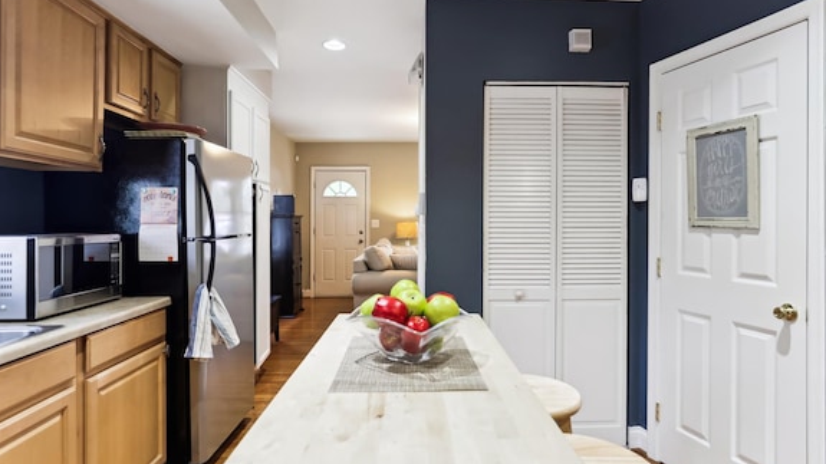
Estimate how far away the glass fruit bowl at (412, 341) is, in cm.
122.3
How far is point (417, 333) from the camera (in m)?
1.19
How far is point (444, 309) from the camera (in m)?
1.24
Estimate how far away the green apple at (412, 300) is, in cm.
125.4
